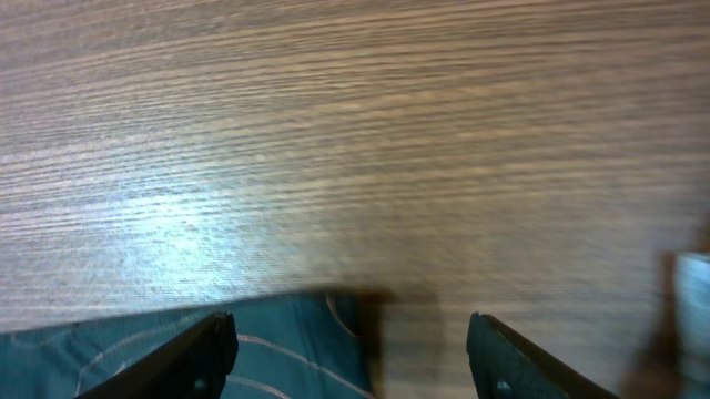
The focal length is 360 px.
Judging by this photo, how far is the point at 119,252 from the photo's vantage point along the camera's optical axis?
14.6 cm

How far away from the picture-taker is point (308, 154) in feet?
0.432

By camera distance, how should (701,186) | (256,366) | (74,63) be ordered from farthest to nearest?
(74,63) → (256,366) → (701,186)

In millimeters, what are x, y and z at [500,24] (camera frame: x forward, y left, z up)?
(121, -50, 59)

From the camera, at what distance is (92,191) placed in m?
0.151

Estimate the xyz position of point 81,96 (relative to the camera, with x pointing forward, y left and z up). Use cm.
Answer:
(15.7, 11.9, 4.5)

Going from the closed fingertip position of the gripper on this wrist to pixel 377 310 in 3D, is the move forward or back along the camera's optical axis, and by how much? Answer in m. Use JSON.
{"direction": "forward", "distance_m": 0.027}

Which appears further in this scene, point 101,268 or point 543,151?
point 101,268

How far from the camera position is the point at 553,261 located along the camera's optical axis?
11.1cm

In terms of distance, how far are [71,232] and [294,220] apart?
0.101 m

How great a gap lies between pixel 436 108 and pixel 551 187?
4.5 cm

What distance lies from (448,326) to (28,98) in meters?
0.205

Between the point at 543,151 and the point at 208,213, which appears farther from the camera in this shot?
the point at 208,213

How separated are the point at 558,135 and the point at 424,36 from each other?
56 mm

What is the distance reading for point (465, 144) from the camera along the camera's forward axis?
0.394ft

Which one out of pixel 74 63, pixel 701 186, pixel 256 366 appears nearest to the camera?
pixel 701 186

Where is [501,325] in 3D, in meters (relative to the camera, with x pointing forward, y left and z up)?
(0.083, -0.035, -0.029)

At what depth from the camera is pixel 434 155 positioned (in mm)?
122

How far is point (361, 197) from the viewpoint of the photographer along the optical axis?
4.96 inches

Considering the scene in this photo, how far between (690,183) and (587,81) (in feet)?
0.138

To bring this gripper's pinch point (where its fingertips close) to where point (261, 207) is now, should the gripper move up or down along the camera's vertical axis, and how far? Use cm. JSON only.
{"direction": "up", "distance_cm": 3.1}

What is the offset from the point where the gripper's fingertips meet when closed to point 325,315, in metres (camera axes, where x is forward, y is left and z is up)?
(0.031, 0.009, -0.006)

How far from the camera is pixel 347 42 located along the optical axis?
0.433ft

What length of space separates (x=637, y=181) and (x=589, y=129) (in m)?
0.021

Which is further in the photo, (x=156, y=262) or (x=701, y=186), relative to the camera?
(x=156, y=262)

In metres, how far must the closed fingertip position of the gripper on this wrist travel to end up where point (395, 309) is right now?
0.030

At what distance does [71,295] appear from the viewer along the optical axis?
0.489 ft
